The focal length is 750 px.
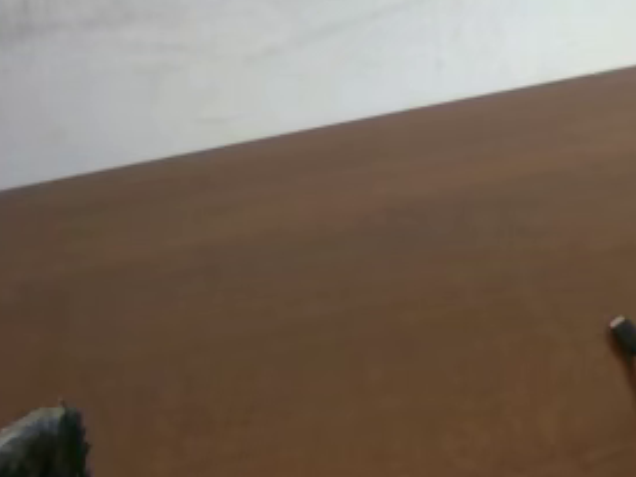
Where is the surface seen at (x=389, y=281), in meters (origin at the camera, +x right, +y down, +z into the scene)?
(0.042, 0.024, 0.425)

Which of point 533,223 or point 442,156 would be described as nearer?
point 533,223

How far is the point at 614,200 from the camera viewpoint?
44.4 cm

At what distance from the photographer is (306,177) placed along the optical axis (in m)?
0.552

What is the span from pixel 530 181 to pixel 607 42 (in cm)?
20.2

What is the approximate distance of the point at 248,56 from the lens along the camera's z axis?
0.597m

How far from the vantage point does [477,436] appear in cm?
31.7

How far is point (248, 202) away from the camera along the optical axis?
539 mm

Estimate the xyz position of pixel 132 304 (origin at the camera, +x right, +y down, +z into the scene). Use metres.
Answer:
(-0.104, 0.037, 0.462)

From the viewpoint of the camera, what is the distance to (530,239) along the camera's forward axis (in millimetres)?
427

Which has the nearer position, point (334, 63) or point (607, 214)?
point (607, 214)

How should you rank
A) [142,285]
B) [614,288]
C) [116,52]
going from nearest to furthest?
[614,288] < [142,285] < [116,52]

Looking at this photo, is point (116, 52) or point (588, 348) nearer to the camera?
point (588, 348)

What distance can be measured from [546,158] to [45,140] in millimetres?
388

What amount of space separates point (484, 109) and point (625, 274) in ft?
0.800

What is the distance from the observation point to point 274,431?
1.141 ft

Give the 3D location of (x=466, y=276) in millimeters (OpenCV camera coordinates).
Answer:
(83, 21, 411)

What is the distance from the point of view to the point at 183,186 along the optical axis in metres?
0.581

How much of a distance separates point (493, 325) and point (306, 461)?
114 millimetres

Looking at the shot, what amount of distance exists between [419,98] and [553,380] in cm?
34.0

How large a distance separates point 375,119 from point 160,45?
17.4 centimetres

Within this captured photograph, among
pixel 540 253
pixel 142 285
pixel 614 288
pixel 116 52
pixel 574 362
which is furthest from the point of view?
pixel 116 52

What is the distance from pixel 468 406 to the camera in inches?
13.08
